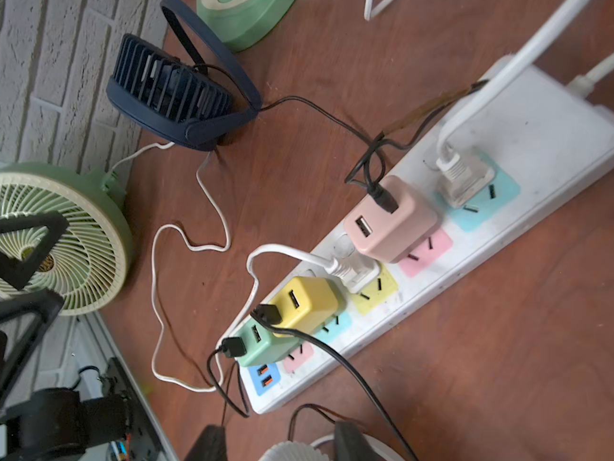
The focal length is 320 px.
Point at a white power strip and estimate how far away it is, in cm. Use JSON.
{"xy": [552, 141], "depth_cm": 16.9}
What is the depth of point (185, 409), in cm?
42.6
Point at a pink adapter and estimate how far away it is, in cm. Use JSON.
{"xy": [384, 234], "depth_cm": 17.8}
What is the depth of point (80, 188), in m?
0.464
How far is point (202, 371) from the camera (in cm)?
40.7
